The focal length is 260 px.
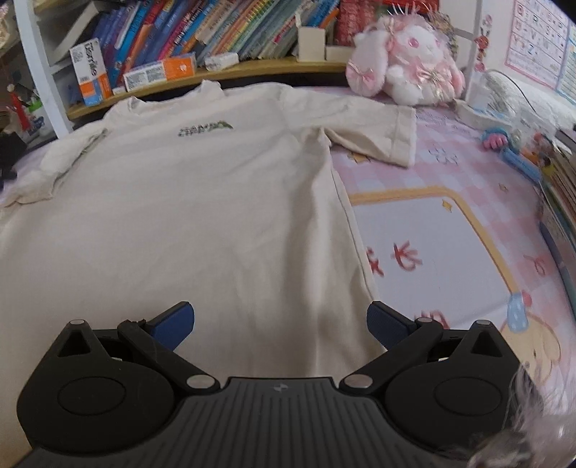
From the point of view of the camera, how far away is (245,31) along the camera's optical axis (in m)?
0.415

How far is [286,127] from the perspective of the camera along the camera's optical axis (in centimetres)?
33.1

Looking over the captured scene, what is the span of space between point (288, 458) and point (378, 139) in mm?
318

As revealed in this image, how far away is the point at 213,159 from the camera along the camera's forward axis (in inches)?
11.44

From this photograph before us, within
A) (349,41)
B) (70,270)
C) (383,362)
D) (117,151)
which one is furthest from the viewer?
(349,41)

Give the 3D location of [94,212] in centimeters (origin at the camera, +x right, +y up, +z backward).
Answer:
(-20.6, 3.0, -24.8)

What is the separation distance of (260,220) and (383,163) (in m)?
0.158

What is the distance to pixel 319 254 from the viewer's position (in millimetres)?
202

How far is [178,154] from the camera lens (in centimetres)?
30.3

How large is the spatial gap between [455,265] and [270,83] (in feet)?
1.369

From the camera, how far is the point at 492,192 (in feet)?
0.806

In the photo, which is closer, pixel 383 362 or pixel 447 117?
pixel 383 362

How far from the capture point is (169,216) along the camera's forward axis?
0.236 metres

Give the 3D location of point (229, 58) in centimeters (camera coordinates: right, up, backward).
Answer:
(-9.5, 34.5, -42.4)

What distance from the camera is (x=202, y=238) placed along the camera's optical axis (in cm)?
21.8

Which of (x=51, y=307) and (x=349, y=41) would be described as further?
(x=349, y=41)

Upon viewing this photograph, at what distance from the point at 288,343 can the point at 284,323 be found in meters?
0.014

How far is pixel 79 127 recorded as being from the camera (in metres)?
0.458

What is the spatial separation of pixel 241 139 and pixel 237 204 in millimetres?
118

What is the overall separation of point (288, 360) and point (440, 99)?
0.473 meters

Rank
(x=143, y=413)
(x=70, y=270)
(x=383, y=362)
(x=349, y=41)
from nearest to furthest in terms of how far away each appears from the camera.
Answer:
1. (x=143, y=413)
2. (x=383, y=362)
3. (x=70, y=270)
4. (x=349, y=41)

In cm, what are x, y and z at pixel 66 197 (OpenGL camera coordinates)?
(-28.5, 5.7, -27.4)
